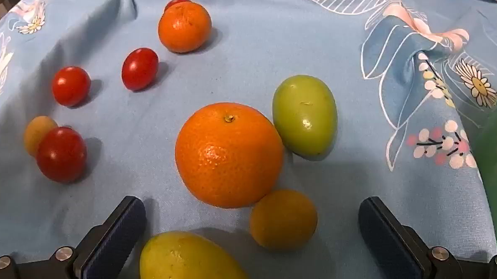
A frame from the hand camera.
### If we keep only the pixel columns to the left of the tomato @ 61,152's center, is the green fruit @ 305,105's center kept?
no

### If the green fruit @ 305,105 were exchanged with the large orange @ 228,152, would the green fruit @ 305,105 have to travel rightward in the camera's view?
no

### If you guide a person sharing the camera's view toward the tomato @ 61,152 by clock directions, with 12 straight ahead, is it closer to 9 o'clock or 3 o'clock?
9 o'clock

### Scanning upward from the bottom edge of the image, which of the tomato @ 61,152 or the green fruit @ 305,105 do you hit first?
the tomato

